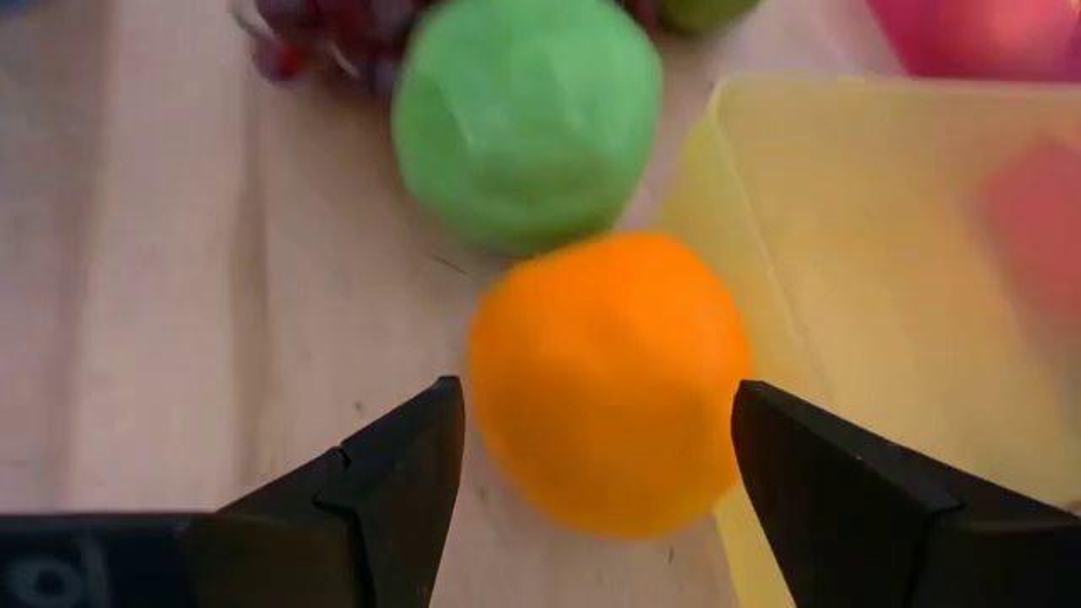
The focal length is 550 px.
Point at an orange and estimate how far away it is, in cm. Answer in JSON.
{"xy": [610, 380], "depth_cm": 10.8}
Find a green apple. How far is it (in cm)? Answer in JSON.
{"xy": [527, 110], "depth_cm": 12.9}
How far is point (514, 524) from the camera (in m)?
0.158
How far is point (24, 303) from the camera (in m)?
0.151
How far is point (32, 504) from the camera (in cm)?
13.4
